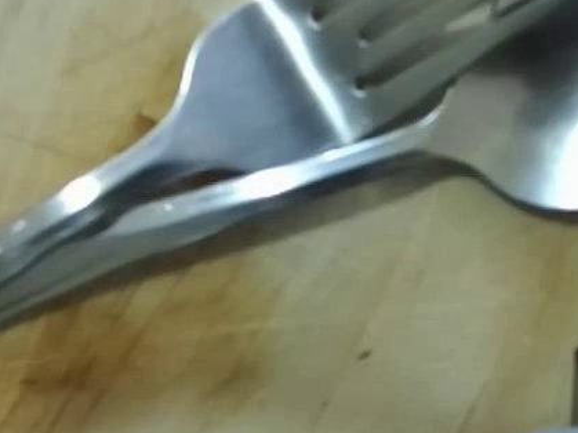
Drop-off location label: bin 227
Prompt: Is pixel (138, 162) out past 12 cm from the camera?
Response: Yes.

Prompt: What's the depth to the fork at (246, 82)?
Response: 15.9 cm.

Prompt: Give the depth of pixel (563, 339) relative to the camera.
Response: 16.9 cm.

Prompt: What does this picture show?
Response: A shiny metal fork and a spoon lie side by side on a light brown wooden surface, seen close up.

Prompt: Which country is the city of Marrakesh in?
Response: Morocco

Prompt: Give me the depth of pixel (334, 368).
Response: 17.1 cm.

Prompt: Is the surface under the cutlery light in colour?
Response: Yes, it's light.

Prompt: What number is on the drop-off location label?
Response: The drop-off location label says bin 227.

